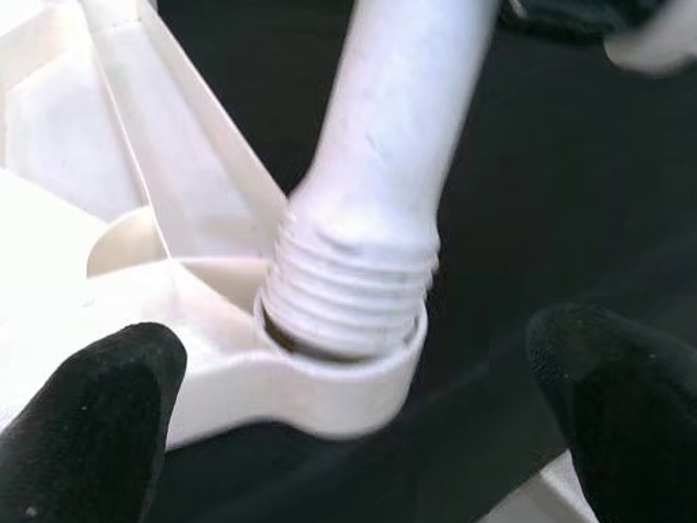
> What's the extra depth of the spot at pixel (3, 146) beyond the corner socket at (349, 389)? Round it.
approximately 12 centimetres
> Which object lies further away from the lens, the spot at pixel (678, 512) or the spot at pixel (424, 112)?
the spot at pixel (424, 112)
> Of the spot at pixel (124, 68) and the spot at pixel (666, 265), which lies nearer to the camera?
the spot at pixel (666, 265)
